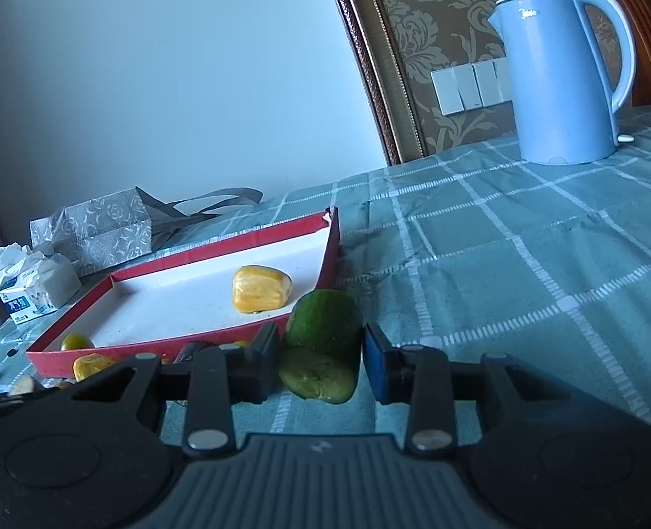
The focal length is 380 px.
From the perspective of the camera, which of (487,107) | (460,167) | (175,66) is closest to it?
(460,167)

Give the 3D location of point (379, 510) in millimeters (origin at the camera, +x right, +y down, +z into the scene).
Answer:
(7, 34, 44)

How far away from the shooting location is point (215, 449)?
0.185ft

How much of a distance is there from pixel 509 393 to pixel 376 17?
717 mm

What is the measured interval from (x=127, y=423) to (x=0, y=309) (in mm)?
1241

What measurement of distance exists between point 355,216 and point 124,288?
1.037ft

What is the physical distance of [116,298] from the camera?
44.5 centimetres

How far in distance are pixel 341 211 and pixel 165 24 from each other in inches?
25.06

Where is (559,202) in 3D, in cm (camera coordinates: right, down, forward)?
(23.0, -5.7, 32.1)

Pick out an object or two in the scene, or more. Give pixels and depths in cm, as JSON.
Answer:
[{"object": "blue kettle", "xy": [559, 81], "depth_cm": 36.4}]

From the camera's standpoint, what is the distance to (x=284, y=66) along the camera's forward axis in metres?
0.719

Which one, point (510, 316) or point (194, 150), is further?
point (194, 150)

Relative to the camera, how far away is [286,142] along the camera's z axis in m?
0.789

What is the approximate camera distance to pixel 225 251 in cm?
42.5

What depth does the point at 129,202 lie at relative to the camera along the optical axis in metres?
0.568

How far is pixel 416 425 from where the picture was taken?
2.49 inches

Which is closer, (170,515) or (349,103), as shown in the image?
(170,515)

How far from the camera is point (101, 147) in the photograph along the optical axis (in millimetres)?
819
